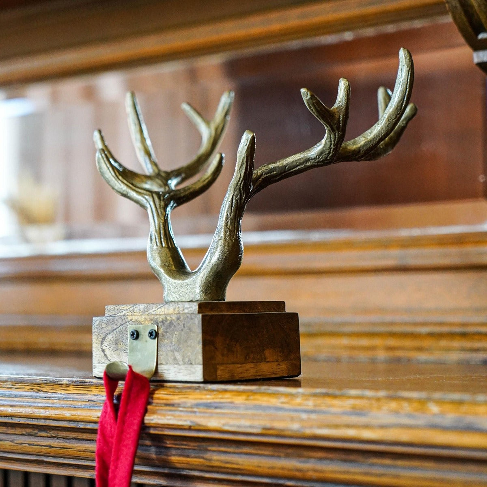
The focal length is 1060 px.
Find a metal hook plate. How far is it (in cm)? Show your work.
Position in the image: (138, 352)
Opposite edges: (121, 380), (155, 324)
Size in the image = √((155 − 121)² + (380 − 324)²) = 66 px
True size ≈ 3.2 cm
Depth = focal length × true size / size in the image = 1060 × 3.2 / 66 = 51.4 cm
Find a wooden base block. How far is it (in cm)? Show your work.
Position in the image: (206, 340)
Opposite edges: (94, 334), (298, 343)
Size in the image = √((298 − 94)² + (343 − 334)²) = 204 px
True size ≈ 10.0 cm
Depth = focal length × true size / size in the image = 1060 × 10.0 / 204 = 52.0 cm
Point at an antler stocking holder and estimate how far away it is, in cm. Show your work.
Position in the image: (202, 289)
Opposite edges: (122, 375), (402, 48)
Size in the image = √((402 − 122)² + (375 − 48)²) = 430 px
True size ≈ 21.5 cm
Depth = focal length × true size / size in the image = 1060 × 21.5 / 430 = 53.0 cm
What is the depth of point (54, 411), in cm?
52.1
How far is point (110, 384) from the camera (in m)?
0.501
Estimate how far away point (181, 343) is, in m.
0.507
